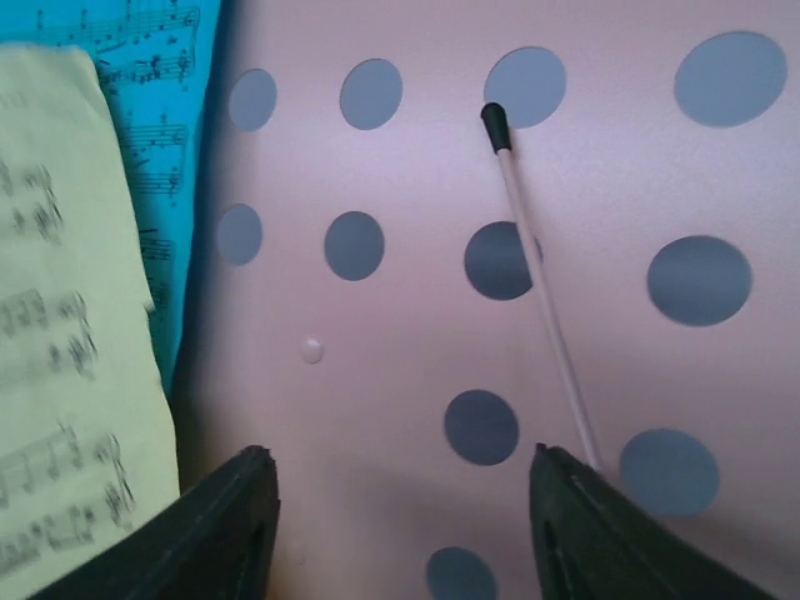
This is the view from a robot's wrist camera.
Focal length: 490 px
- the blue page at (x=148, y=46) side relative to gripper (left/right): left
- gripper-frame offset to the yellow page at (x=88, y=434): 9.7 centimeters left, 2.8 centimeters down and 4.3 centimeters forward
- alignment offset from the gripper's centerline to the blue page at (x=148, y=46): 9.2 centimeters left and 8.0 centimeters up
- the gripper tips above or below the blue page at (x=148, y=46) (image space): below
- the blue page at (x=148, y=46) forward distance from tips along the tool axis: 12.1 centimeters
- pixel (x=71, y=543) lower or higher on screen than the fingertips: lower
